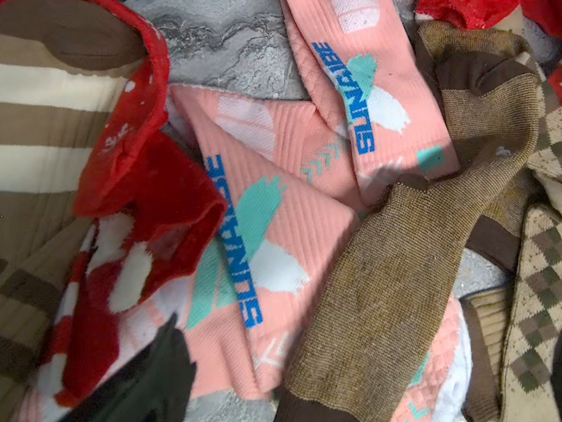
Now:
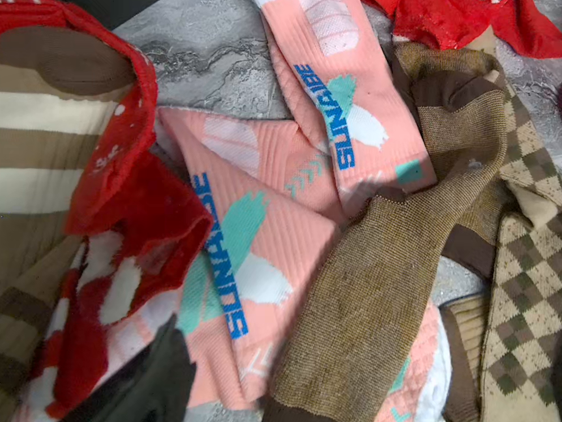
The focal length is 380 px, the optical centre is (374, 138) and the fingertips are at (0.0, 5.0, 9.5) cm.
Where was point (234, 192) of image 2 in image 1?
[249, 175]
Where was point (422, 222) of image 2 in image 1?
[445, 213]
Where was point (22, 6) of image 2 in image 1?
out of view
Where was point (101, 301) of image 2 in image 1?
[111, 287]
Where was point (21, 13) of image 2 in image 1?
out of view
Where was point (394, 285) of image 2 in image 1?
[415, 278]
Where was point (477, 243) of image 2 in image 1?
[501, 235]
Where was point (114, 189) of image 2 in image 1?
[124, 170]
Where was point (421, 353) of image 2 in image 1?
[442, 348]
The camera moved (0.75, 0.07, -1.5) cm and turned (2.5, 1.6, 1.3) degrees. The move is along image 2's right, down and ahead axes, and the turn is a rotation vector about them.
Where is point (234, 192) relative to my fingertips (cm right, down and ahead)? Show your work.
Match in image 1: (249, 175)
Lens distortion: small
Without the rotation = (249, 175) rotated by (-2.5, -1.6, -1.3) degrees = (237, 195)
Shift in x = 237 - 234 = 3 px, too small to triangulate
Depth by eye ≈ 22.7 cm
Right of the camera ≈ -8.4 cm
Down from the camera ≈ 3.0 cm
From the fingertips = (right, down, depth) - fingertips = (-8.4, 3.0, 22.7) - (0.0, 5.0, 9.5) = (-8.4, -2.0, 13.2) cm
Is that point where the fingertips would close? no
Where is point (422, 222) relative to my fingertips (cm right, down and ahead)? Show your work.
Match in image 1: (445, 213)
Lens distortion: small
Without the rotation = (445, 213) rotated by (-2.5, -1.6, -1.3) degrees = (437, 228)
Shift in x = 437 - 422 = 15 px
Pixels from centre = 437 - 374 = 63 px
Depth = (focal length * move right - pixels from centre * move ahead) / shift = (380 * 0.75 - 63 * (-1.5)) / 15 = (285 - (-94.5)) / 15 = 379.5 / 15 = 25.3 cm
Right of the camera ≈ 3.2 cm
Down from the camera ≈ 5.3 cm
From the fingertips = (right, down, depth) - fingertips = (3.2, 5.3, 25.3) - (0.0, 5.0, 9.5) = (3.2, 0.3, 15.8) cm
Is that point where the fingertips would close? no
